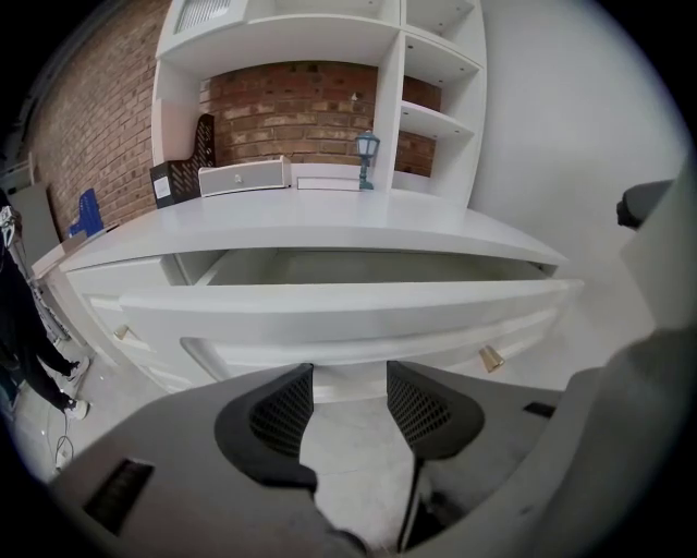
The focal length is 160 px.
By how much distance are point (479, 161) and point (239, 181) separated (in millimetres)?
897

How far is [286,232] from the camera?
10.0cm

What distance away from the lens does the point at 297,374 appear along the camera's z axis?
0.310 feet

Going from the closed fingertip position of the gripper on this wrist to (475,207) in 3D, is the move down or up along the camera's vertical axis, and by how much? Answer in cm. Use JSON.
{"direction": "up", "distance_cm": 36.0}

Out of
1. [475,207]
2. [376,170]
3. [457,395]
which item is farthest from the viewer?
[475,207]

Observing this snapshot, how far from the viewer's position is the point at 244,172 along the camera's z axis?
33.4cm

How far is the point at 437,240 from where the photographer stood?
0.378 ft

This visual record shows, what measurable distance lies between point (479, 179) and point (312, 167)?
69.7 centimetres

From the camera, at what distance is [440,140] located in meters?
0.48

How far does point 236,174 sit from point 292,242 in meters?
0.41

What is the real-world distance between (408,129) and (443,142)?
0.15 meters

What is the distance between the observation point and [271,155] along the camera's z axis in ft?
1.80

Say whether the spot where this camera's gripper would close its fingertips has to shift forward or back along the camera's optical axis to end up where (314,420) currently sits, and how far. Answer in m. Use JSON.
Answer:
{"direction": "forward", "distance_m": 0.415}

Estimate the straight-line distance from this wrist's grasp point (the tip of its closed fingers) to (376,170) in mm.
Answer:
547

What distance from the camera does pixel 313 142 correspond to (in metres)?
0.55

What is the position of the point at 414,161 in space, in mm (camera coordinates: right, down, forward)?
(302, -535, 637)

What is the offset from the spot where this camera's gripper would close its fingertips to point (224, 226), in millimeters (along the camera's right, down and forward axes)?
(-96, -90, -11)

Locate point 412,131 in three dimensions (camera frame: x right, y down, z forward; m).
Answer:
(0.237, -0.547, 0.471)

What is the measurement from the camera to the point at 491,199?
1.633ft

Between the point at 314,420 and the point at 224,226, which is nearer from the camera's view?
the point at 224,226

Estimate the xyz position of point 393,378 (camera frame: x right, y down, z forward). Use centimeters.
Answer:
(3.2, 7.1, 10.3)

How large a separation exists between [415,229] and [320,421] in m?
0.75

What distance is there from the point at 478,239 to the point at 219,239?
0.20 m

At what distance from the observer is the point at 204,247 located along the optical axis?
0.311 ft

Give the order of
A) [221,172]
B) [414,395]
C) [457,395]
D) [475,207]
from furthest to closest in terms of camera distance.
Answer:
[475,207]
[221,172]
[414,395]
[457,395]

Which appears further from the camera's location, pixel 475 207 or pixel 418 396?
pixel 475 207

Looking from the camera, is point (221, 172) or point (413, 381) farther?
point (221, 172)
